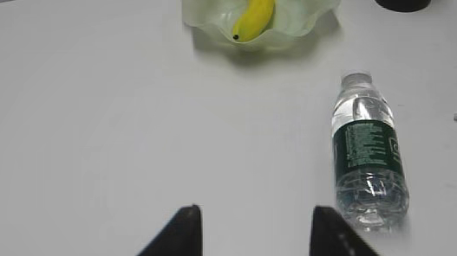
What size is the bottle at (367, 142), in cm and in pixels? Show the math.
True size ≈ 15.4 cm
Endpoints: (362, 72), (375, 228)
Size in pixels = √((375 - 362)² + (228 - 72)²) = 157 px
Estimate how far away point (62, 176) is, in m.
0.438
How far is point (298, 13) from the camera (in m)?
0.591
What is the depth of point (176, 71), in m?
0.533
